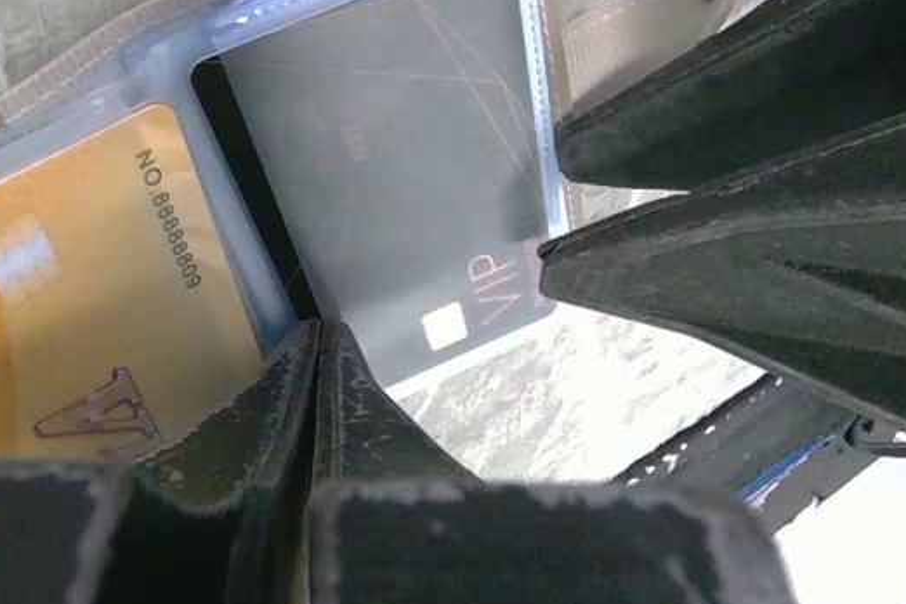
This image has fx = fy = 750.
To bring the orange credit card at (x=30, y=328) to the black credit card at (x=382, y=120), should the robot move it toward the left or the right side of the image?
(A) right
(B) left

A

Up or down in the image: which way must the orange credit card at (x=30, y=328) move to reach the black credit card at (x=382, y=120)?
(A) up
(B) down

A

